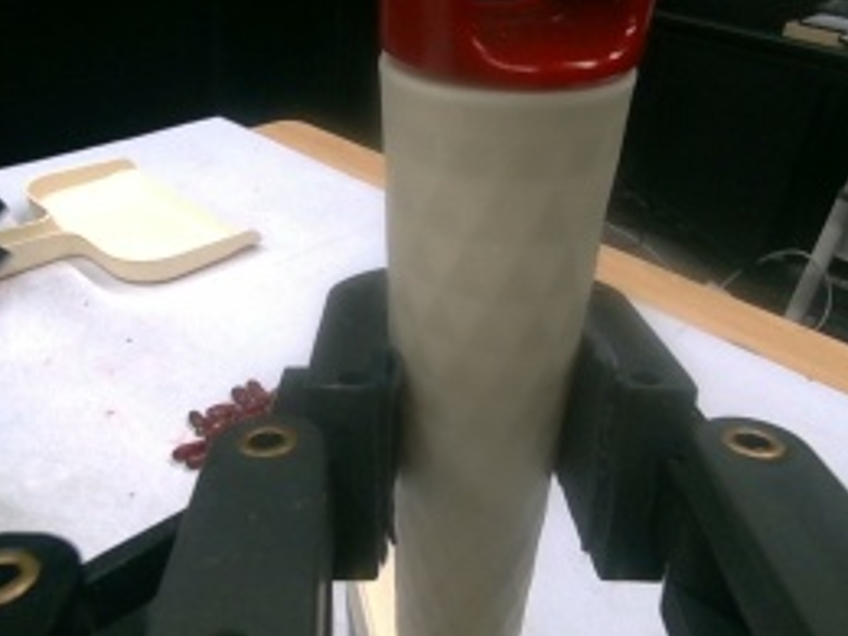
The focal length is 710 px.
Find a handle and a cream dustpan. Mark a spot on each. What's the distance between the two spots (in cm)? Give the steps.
Handle: pixel (546, 40), depth ≈ 6.5 cm
Cream dustpan: pixel (119, 220), depth ≈ 53.3 cm
Offset in the image plane ≈ 23.7 cm
Depth offset = 53.3 - 6.5 = 46.8 cm
Total distance = sqrt(offset in the image plane^2 + depth offset^2) = sqrt(23.7^2 + 46.8^2) = 52.5 cm
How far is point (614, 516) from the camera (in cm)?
7.9
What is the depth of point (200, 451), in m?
0.342
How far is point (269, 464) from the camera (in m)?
0.066
